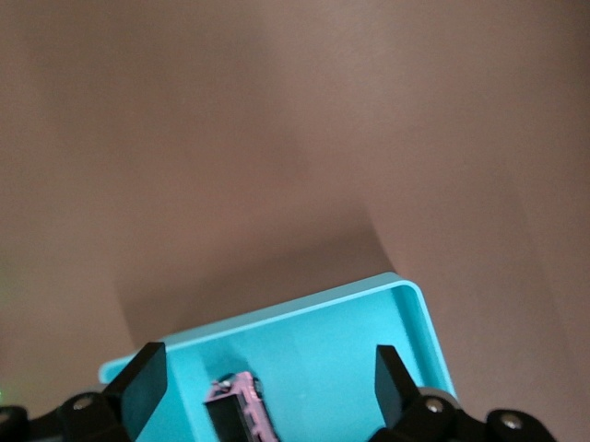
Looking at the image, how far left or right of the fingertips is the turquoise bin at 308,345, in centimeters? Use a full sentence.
To line the gripper up with the turquoise bin at 308,345, it needs to move 2.5 centimeters right.
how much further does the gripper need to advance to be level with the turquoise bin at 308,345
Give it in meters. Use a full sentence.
In the gripper's forward direction, the gap from the tips to the turquoise bin at 308,345 measures 0.220 meters.
